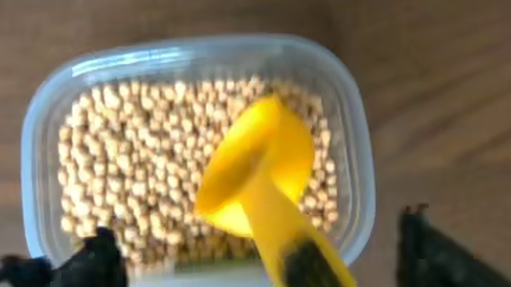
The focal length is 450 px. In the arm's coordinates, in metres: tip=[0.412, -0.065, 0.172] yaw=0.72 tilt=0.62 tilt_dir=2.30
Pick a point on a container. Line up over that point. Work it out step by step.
Container: pixel (224, 283)
Going straight down, the gripper lands at: (250, 220)
Offset right in the picture ≈ -0.010 m
Offset up in the picture ≈ -0.024 m
Picture right, in the arm's axes = (cos(yaw), sin(yaw)) = (cos(0.72), sin(0.72)) = (0.752, 0.659)
Picture up, in the arm's axes = (-sin(yaw), cos(yaw)) = (-0.659, 0.752)
Move = offset right * picture right + offset up * picture up = -0.010 * (0.752, 0.659) + (-0.024) * (-0.659, 0.752) = (0.008, -0.025) m
Target = tip + move = (0.412, -0.065) + (0.008, -0.025) = (0.420, -0.090) m
Distance to move = sqrt(0.008^2 + (-0.025)^2) = 0.026 m
Lined up before moving (within 0.02 m)? 0.026 >= 0.02, so no
